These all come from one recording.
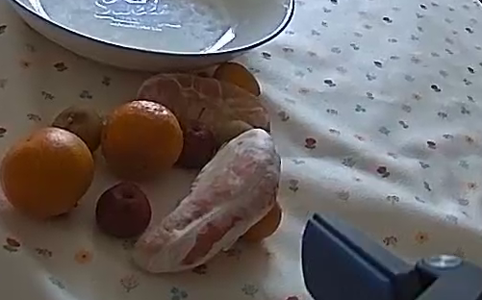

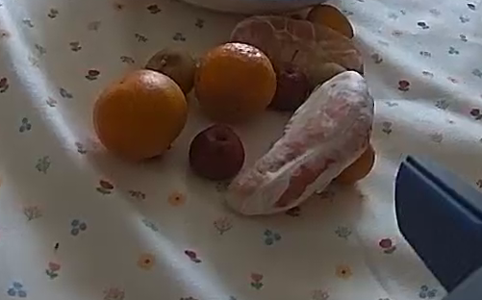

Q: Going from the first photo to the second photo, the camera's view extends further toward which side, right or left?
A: left
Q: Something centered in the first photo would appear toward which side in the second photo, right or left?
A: right
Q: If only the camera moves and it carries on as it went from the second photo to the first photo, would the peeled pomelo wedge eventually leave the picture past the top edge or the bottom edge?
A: the bottom edge
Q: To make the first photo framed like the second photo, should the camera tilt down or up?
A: down
